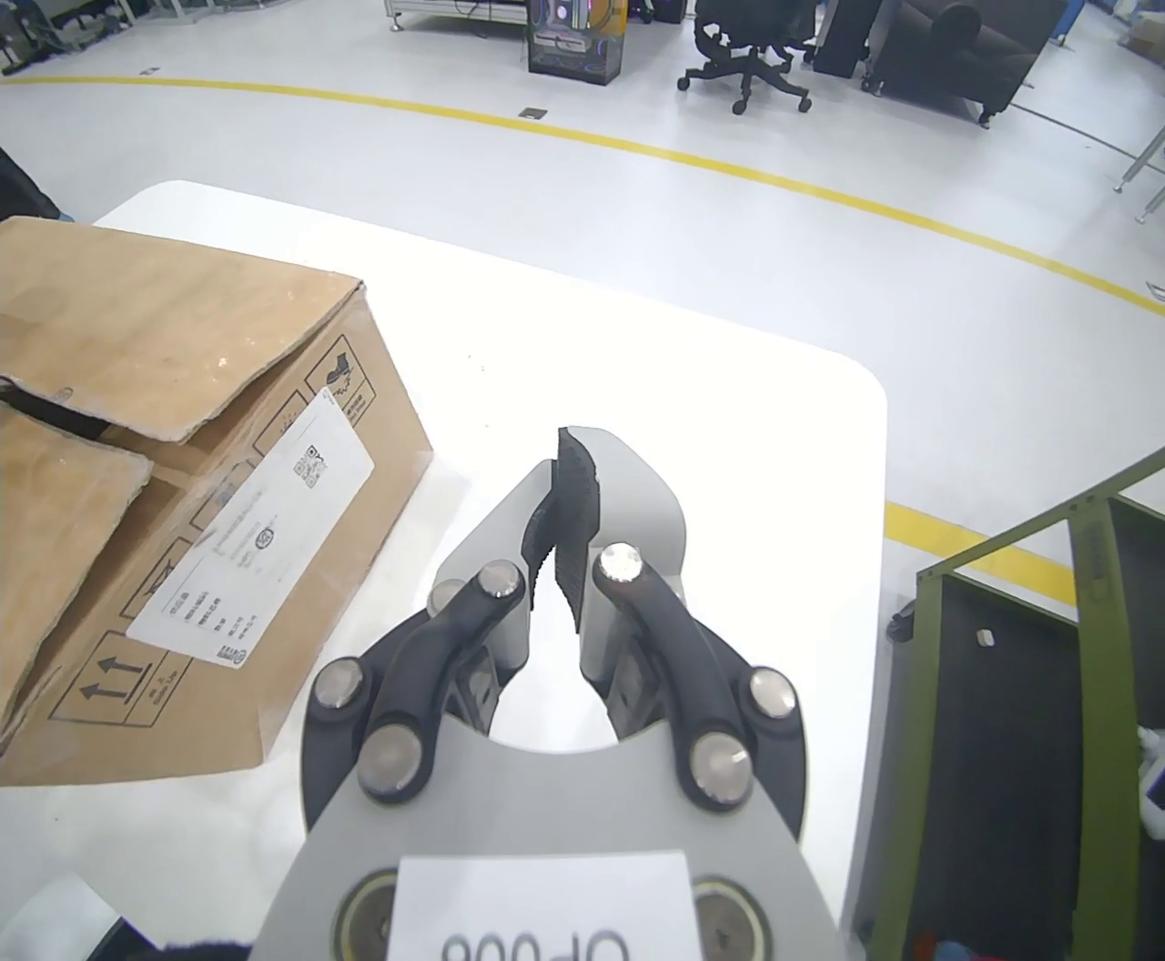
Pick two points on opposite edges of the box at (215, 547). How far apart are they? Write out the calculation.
Physical size ≈ 27.1 cm
Edge pixels: (215, 249), (215, 771)
Size in the image = 771 − 249 = 522 px
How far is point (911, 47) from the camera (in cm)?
206.5
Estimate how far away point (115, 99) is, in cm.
226.6
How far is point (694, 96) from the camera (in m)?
2.152
